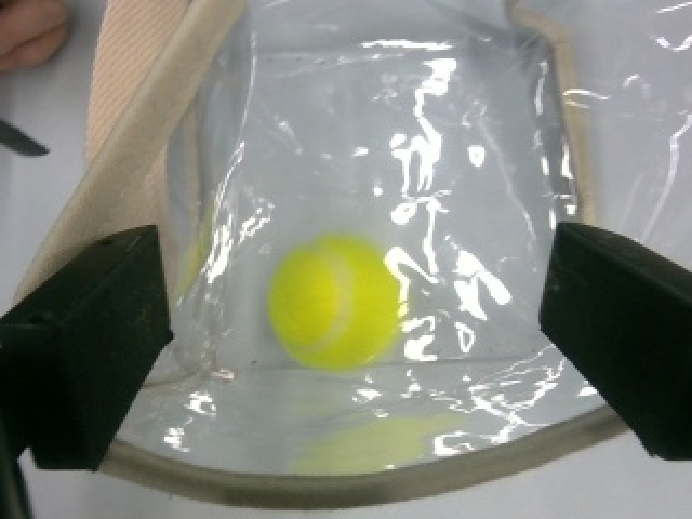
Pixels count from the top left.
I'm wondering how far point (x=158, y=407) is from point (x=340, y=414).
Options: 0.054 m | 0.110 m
0.110 m
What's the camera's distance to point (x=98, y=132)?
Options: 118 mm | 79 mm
118 mm
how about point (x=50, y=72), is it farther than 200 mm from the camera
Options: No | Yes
Yes
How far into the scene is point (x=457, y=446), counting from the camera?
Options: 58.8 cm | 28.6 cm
28.6 cm
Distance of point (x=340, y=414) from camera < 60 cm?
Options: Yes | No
Yes
